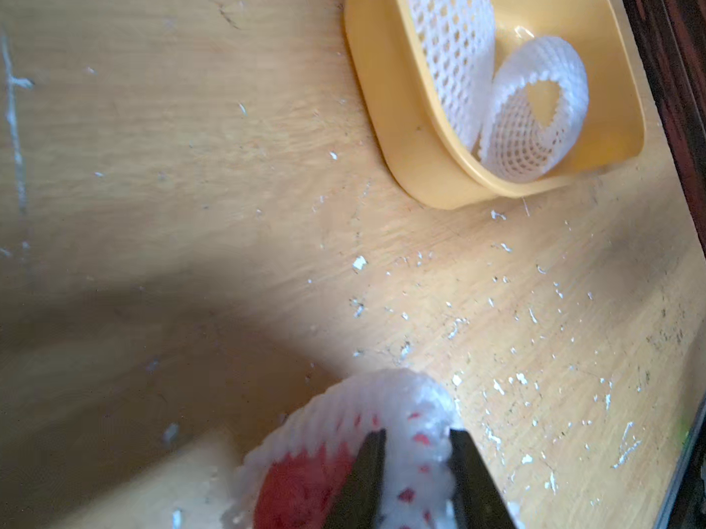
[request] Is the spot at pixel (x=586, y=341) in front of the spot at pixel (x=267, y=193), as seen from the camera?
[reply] no
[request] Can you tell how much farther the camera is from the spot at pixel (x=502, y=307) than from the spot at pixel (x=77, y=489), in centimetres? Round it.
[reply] 10 centimeters
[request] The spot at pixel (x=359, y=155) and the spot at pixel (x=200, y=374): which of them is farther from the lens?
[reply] the spot at pixel (x=359, y=155)
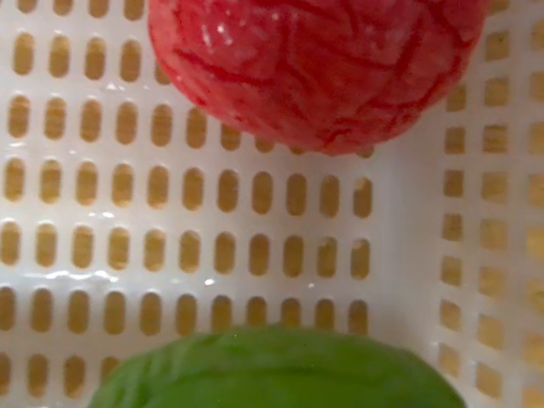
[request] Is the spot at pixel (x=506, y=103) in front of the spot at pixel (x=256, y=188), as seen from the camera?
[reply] yes
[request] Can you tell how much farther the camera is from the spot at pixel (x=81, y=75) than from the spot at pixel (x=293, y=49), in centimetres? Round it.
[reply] 6 centimeters
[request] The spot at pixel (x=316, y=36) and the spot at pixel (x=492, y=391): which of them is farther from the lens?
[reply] the spot at pixel (x=492, y=391)
